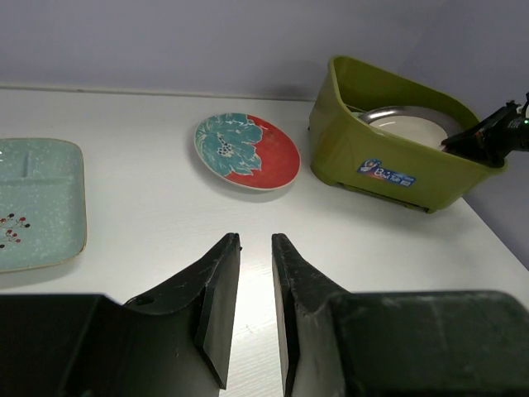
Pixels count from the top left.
What advance is still needed to bring the fingertips level with the pale mint rectangular plate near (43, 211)?
17.7 centimetres
Is the pale mint rectangular plate positioned to the left or right of the gripper in this frame?
left
